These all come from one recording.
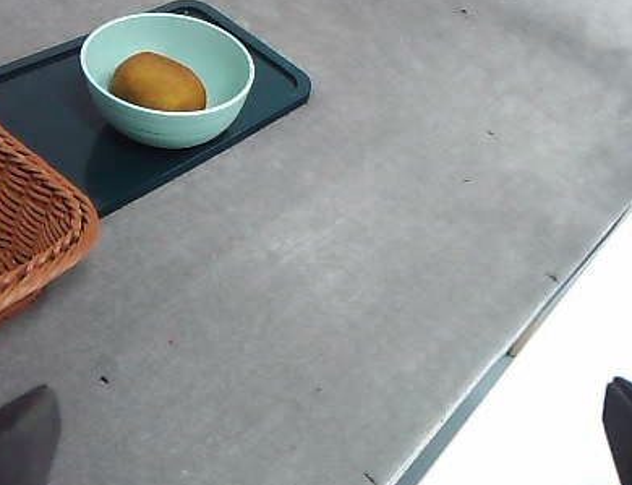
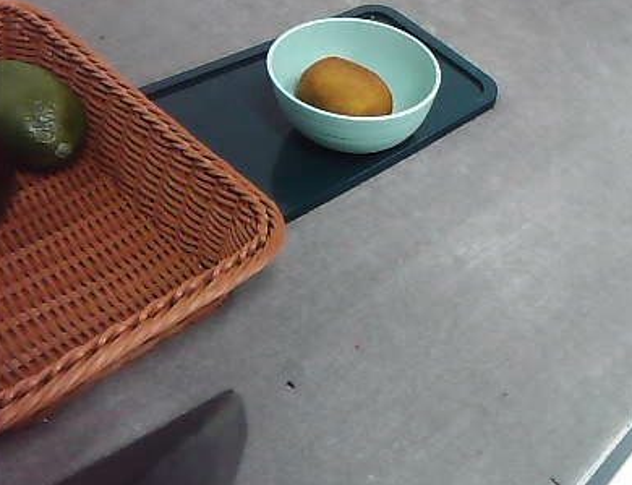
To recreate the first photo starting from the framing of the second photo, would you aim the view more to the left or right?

Right

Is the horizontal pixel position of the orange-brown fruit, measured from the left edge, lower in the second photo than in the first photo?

No

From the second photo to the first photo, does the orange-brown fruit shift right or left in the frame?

Left

